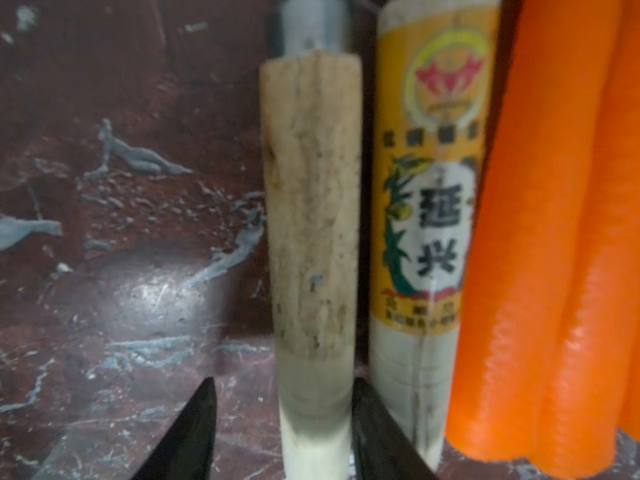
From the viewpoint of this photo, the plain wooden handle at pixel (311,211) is 6 cm away.
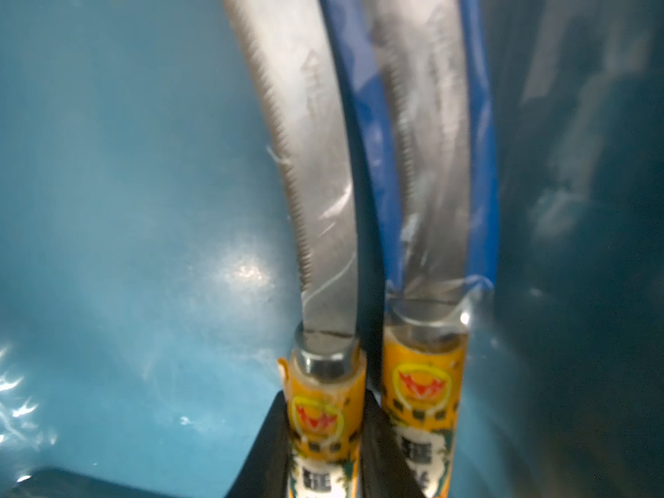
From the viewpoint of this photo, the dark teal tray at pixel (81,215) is 8 cm away.
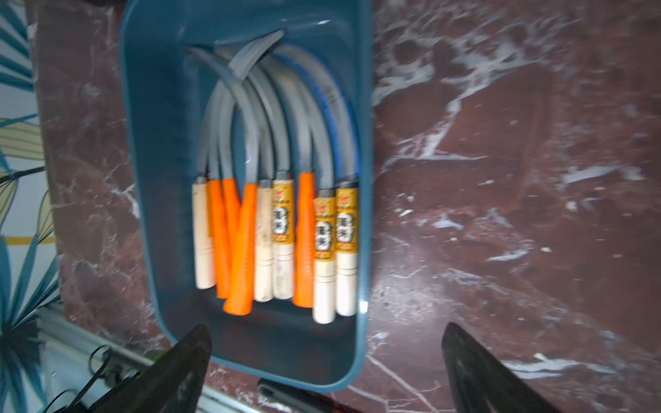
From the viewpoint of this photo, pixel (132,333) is 41 cm away.
